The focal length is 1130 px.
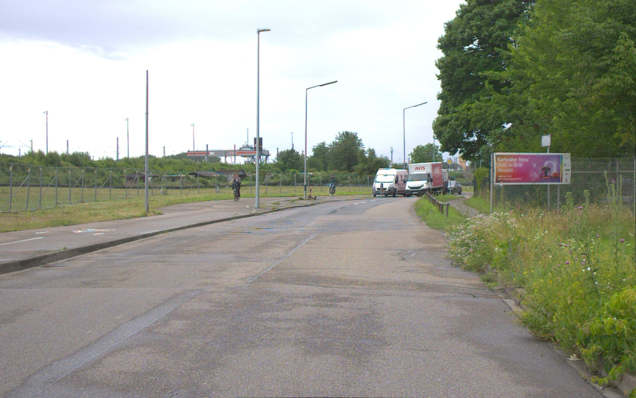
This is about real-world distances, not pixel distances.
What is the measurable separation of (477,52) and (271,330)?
58460 mm

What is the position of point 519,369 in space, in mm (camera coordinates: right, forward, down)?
(1625, 9039, 1383)

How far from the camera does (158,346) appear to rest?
9.86 metres

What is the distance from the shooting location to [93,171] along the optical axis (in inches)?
2364

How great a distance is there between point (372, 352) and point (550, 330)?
1982 millimetres

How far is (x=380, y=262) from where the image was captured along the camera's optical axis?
63.9 feet

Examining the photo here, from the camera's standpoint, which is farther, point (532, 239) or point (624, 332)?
point (532, 239)

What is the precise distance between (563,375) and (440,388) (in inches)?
54.7

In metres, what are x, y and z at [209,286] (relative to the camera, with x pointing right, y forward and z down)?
(-1.40, 15.01, 1.20)

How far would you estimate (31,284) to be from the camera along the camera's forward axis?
1553 cm

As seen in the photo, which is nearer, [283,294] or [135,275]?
[283,294]

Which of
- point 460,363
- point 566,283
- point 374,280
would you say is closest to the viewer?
point 460,363

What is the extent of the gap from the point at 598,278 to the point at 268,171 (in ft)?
151

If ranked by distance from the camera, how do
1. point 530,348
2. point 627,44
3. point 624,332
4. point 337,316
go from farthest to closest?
point 627,44
point 337,316
point 530,348
point 624,332

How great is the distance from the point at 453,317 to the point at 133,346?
3855 mm

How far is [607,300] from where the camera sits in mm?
9569

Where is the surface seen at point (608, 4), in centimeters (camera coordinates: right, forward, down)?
(743, 2880, -479)

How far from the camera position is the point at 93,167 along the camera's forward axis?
196 feet

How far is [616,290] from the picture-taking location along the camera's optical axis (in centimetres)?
942

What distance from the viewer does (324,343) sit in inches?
402

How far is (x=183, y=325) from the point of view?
1115 centimetres

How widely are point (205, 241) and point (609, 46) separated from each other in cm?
1174

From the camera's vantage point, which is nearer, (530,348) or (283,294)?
(530,348)
